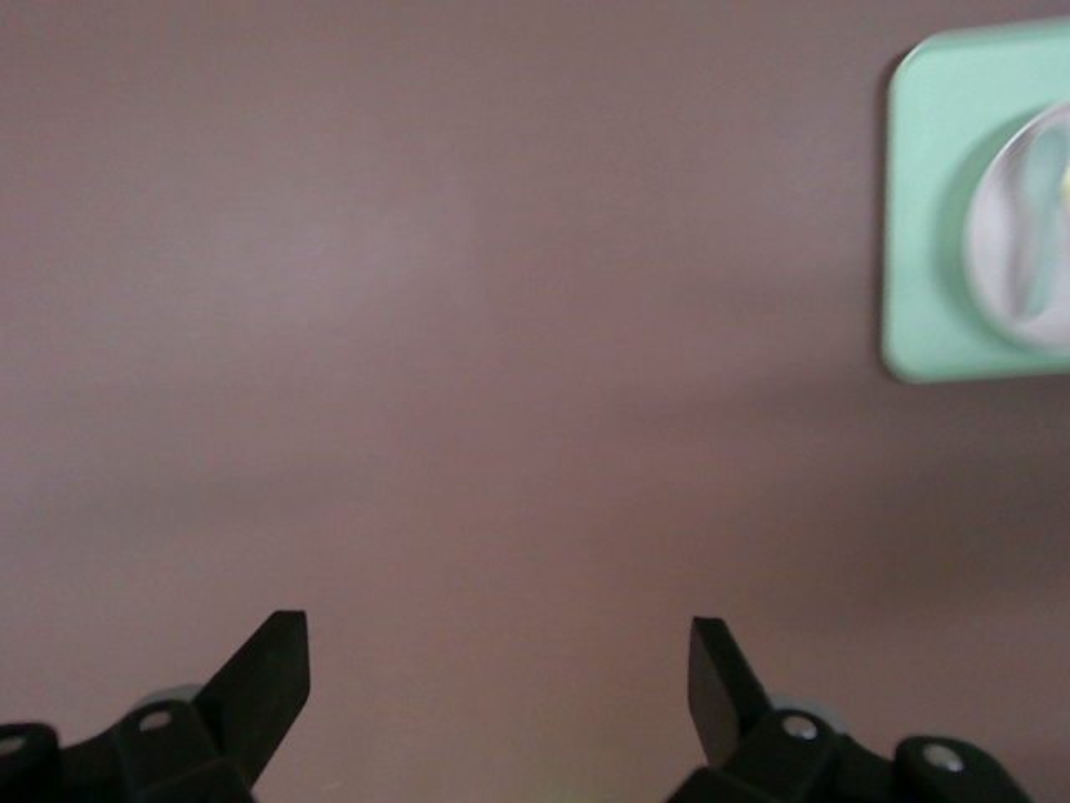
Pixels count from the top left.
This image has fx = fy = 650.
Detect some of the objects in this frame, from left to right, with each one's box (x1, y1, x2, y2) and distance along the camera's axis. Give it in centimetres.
1. mint green tray: [883, 18, 1070, 381], 50.4 cm
2. white plate: [963, 102, 1070, 348], 52.1 cm
3. light green spoon: [1013, 125, 1070, 321], 50.9 cm

